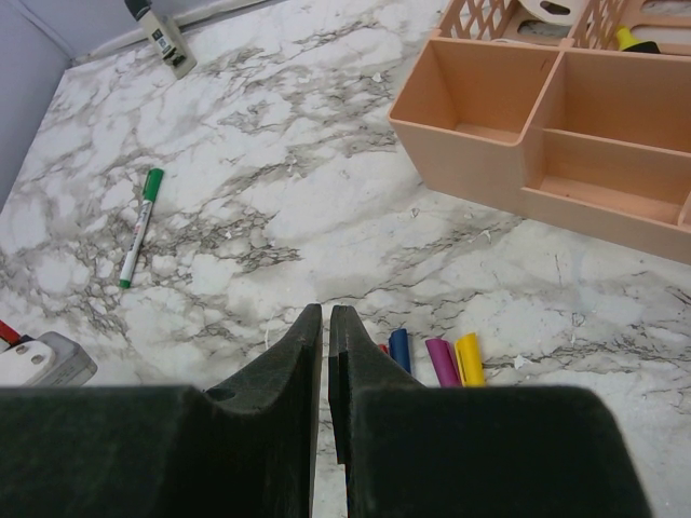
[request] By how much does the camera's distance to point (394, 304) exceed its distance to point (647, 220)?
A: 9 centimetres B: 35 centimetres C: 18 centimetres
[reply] A
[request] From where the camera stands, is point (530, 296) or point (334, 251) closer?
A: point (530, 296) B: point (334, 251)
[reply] A
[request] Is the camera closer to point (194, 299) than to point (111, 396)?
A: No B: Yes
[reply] A
